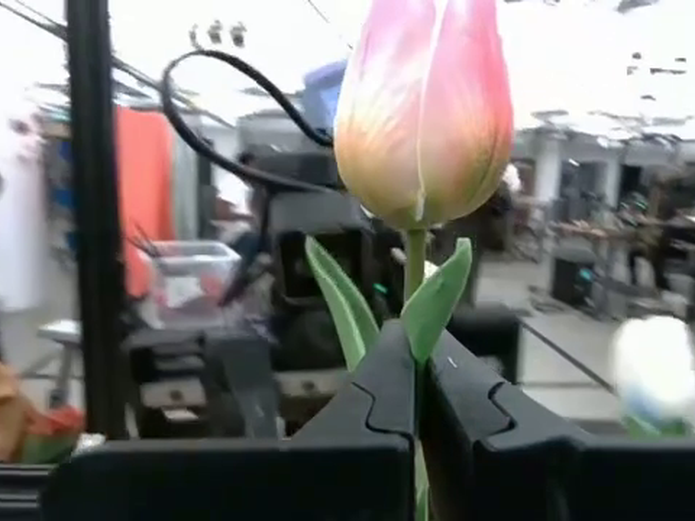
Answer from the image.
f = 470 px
distance camera the point at column 672, row 117
I need it in metres. Reply in plain English. The point at column 672, row 117 sits about 4.79 m away.
Report the depth value at the point at column 259, row 397. I need it in metres. Reply in plain English. Around 0.20 m.
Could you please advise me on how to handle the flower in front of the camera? Hold it gently by the stem and avoid squeezing the petals or bending the leaves.
Along the viewing direction, how far away is the point at column 139, row 142 in metres? Reply in plain English. I'd say 4.22 m.
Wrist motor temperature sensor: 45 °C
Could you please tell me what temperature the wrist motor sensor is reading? It reads 45 °C.
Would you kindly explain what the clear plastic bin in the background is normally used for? It is normally used for storing and carrying things.
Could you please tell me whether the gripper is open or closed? The gripper is closed, with its fingers pinched together.
